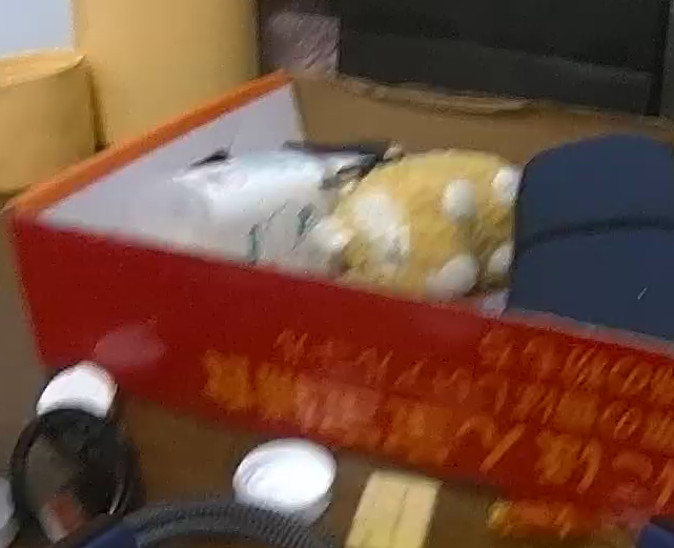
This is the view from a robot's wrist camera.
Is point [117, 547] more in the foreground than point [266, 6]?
Yes
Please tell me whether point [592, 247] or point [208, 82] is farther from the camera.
Point [208, 82]
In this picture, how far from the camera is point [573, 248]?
About 27.4 centimeters
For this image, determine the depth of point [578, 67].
About 54.0 centimeters
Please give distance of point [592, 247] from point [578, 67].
About 31.6 centimeters
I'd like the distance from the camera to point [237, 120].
About 40.5 centimeters
